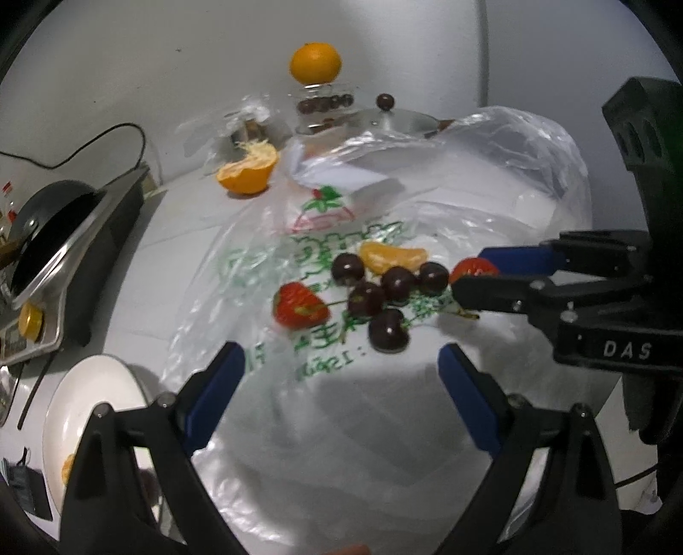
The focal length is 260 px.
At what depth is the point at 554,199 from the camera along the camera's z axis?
15.7cm

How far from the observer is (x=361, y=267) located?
208 mm

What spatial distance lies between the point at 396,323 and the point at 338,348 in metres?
0.045

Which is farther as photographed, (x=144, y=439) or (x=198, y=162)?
(x=198, y=162)

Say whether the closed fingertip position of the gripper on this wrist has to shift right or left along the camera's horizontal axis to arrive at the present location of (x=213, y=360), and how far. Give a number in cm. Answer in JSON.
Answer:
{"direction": "left", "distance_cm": 4.9}

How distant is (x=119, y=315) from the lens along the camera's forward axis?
0.717 feet

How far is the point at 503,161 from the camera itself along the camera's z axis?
0.169m

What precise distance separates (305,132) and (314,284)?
14.83 inches

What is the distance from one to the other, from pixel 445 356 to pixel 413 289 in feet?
0.298

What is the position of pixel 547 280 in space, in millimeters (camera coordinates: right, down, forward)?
(89, 2, 86)

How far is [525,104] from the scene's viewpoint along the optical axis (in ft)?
1.092

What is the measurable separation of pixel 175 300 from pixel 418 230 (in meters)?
0.253

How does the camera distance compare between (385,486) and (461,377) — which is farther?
(385,486)

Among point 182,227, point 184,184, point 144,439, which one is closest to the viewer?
point 144,439

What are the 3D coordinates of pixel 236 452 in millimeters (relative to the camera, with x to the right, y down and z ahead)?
(-65, 110, 126)

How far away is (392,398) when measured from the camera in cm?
14.8

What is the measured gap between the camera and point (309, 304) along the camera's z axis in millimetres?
176

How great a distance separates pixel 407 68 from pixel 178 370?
77.2 cm

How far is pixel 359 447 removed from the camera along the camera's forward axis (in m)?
0.128

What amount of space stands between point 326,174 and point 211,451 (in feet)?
0.709

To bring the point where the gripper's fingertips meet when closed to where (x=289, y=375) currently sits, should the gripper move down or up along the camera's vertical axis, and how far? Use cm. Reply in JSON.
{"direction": "down", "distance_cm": 3.2}

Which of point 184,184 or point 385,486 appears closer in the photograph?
point 385,486

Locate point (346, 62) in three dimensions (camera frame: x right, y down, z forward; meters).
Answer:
(0.016, -0.504, 0.468)

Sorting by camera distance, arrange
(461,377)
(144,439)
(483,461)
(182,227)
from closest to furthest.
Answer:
1. (144,439)
2. (461,377)
3. (483,461)
4. (182,227)

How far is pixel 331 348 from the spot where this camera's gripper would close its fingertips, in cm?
5.1

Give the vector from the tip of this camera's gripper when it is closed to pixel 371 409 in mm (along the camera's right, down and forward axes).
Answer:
(19, 47, 14)

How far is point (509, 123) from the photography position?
13.5 centimetres
